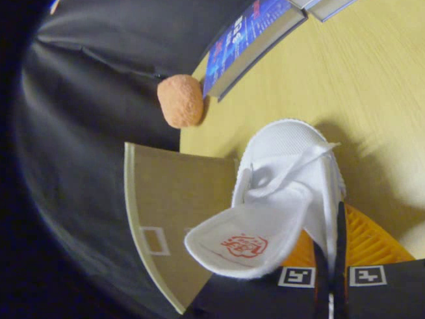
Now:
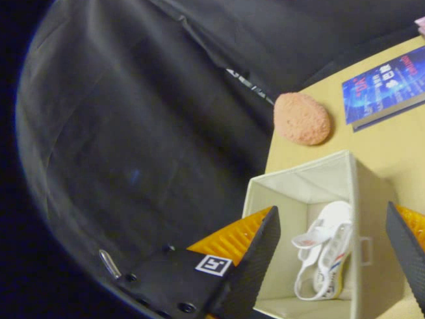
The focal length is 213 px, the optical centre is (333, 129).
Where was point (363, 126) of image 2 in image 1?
[224, 94]
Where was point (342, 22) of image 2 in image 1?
out of view
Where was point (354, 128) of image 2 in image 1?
[218, 99]
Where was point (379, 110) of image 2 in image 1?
[223, 73]
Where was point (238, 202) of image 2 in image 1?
hidden
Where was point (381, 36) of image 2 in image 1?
out of view
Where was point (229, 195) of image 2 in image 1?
hidden
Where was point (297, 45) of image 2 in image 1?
[178, 26]
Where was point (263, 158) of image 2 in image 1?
hidden
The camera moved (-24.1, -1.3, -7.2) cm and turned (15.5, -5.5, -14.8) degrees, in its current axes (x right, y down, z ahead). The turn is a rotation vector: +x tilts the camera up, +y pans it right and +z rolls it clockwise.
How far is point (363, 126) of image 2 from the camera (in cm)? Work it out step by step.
Same point in image 1: (224, 94)
Lens distortion: too large to triangulate
Depth by eye ≈ 49.1 cm
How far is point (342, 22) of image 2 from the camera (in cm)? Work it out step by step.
Same point in image 1: out of view, so can't triangulate
Depth by eye ≈ 65.1 cm
